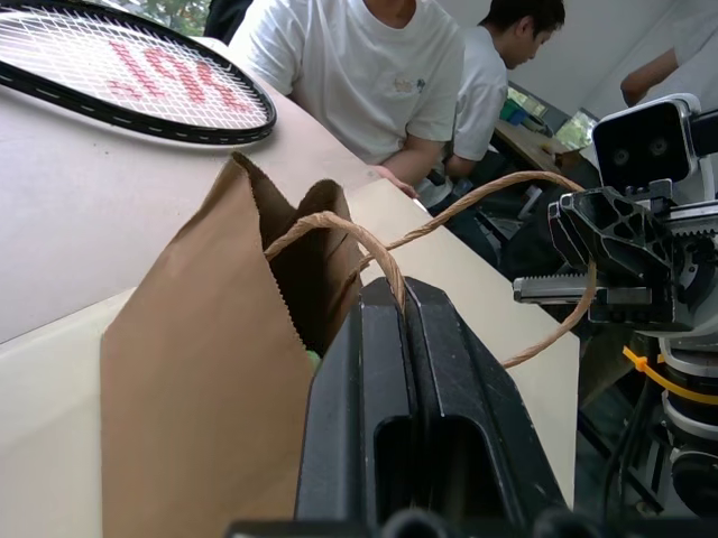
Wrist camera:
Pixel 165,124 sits 42.8 cm from the camera.
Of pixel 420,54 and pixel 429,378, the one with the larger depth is pixel 420,54.
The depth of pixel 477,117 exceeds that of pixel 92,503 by 92.8 cm.
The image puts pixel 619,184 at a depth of 23.0 cm.
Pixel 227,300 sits 16.4 cm from the camera.
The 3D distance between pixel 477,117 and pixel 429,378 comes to 117.9 cm.
